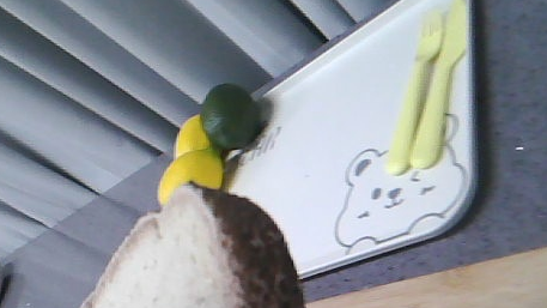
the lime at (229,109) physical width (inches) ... 2.4
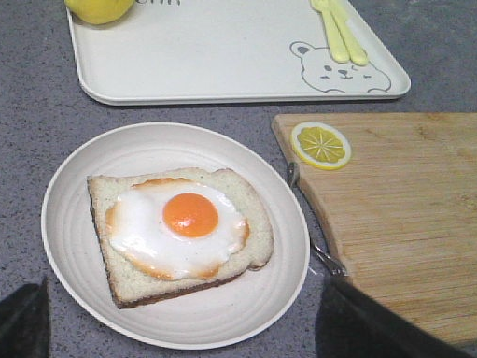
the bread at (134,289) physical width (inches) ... 5.2
